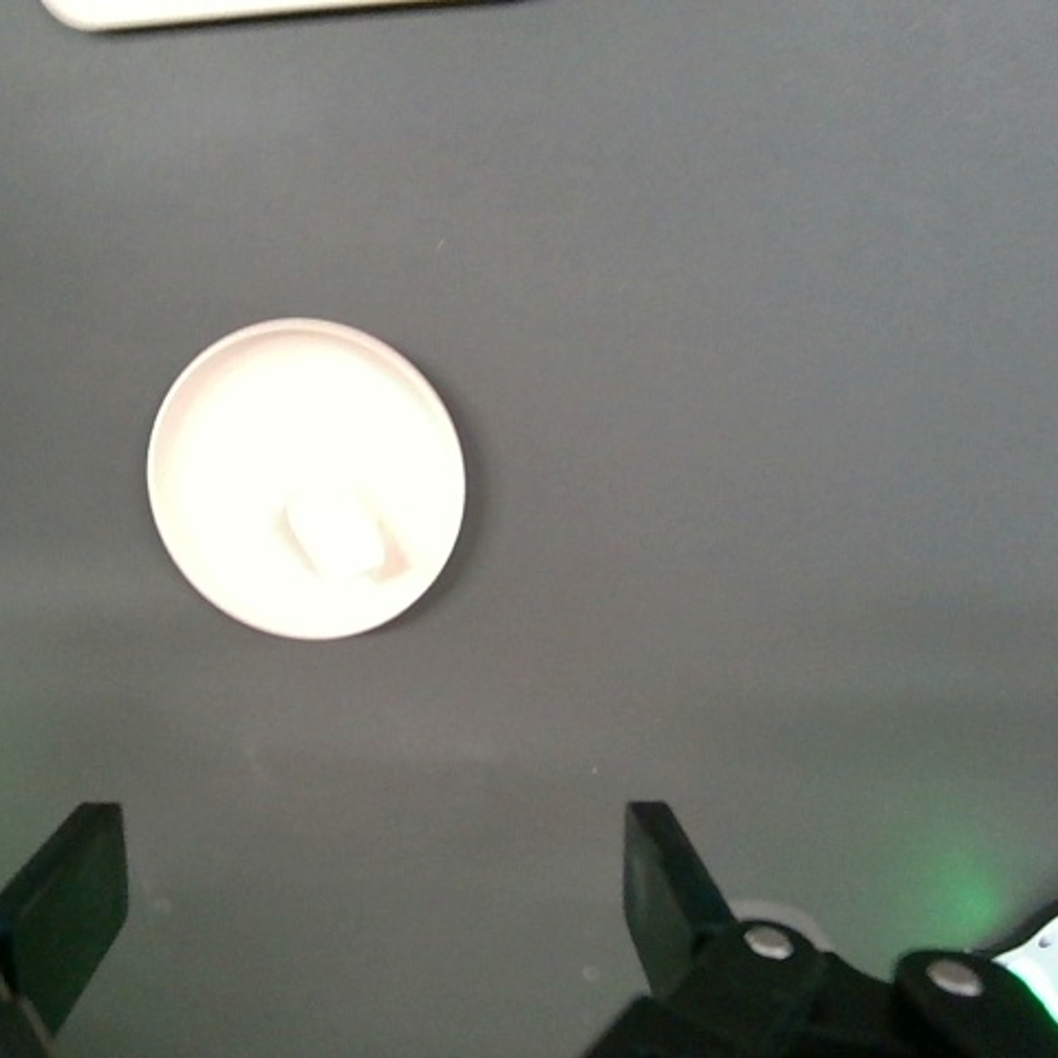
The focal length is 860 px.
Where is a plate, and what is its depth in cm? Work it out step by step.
Pixel: (234, 441)
Opposite edges: (191, 363), (422, 594)
Apparent span = sqrt((422 - 191)^2 + (594 - 363)^2) = 327 px
Real span ≈ 19.8 cm
Depth = focal length * real span / apparent span = 860 * 19.8 / 327 = 52.1 cm
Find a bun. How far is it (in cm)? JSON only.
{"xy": [338, 536], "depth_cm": 51.8}
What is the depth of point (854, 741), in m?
0.556
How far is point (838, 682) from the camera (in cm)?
54.6
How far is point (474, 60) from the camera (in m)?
0.472
